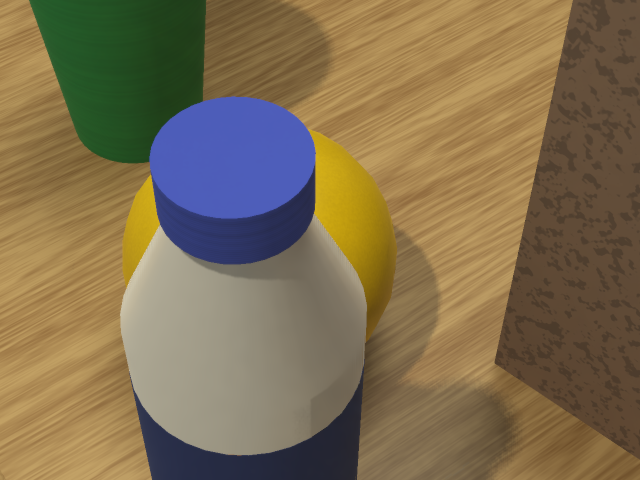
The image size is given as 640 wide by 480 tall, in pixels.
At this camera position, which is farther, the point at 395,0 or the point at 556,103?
the point at 395,0

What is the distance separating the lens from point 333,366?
24.3 cm

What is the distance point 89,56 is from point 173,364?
0.174 metres

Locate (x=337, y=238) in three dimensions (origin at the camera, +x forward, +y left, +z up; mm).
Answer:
(324, -5, 0)

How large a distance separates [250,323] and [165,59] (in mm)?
183

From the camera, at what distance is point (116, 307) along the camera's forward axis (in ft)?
1.279

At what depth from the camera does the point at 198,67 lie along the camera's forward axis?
0.413 meters

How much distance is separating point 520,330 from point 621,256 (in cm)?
5.8

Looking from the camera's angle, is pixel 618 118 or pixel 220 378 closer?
pixel 220 378

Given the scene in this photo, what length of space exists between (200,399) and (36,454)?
13.6cm

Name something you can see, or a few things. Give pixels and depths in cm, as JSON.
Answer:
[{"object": "bottle", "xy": [243, 306], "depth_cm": 22.7}]

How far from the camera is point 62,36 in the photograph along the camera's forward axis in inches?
15.00

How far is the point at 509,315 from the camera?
35.6 cm

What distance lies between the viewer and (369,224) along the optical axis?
333mm

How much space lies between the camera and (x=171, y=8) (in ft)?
1.233

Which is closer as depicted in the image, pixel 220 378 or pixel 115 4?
pixel 220 378

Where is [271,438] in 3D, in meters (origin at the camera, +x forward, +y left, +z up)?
(0.247, 0.010, -0.041)

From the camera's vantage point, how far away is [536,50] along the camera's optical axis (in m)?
0.468
